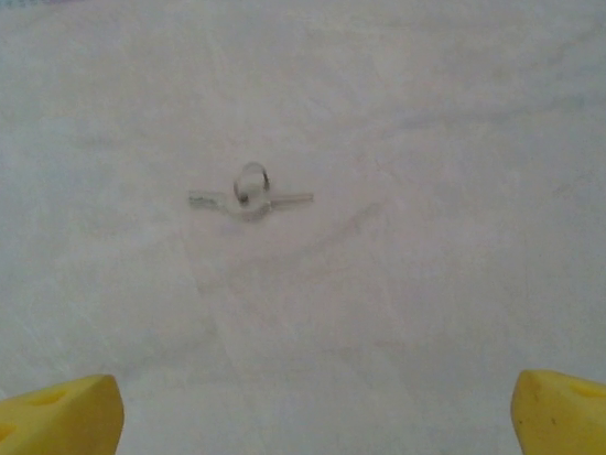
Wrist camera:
* **the key at (x=250, y=195) distance from lens:** 22.8 centimeters
* **the spot at (x=85, y=358) distance from lens:** 19.1 centimeters
* **the spot at (x=376, y=447) distance from lens:** 15.4 centimeters
* **the spot at (x=281, y=90) distance from lens:** 27.1 centimeters
